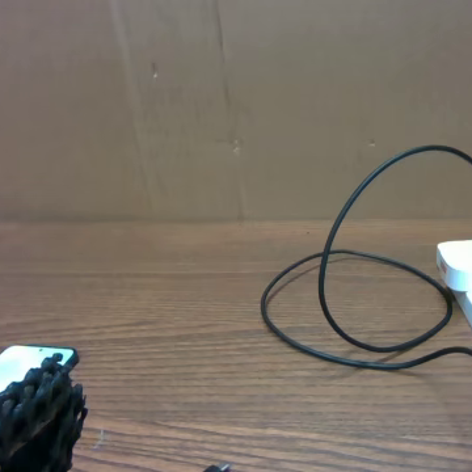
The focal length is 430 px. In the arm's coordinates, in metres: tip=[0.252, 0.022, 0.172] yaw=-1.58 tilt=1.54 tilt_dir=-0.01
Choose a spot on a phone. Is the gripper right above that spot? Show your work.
Phone: pixel (7, 369)
Spot straight below the gripper: below the picture
Gap right in the picture ≈ -0.266 m
Gap up in the picture ≈ 0.207 m
Picture right, in the arm's axes = (cos(yaw), sin(yaw)) = (cos(-1.58), sin(-1.58)) = (-0.009, -1.000)
Picture up, in the arm's axes = (-sin(yaw), cos(yaw)) = (1.000, -0.009)
Move = gap right × picture right + gap up × picture up = -0.266 × (-0.009, -1.000) + 0.207 × (1.000, -0.009) = (0.209, 0.264) m
New position = tip + move = (0.252, 0.022) + (0.209, 0.264) = (0.461, 0.286) m
Distance to move = √(0.209² + 0.264²) = 0.337 m
Lined up (within 0.02 m)? 0.337 ≥ 0.02, so no
